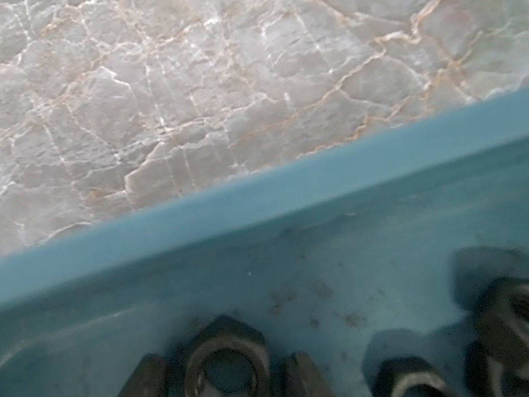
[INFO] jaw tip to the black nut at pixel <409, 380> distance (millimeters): 51
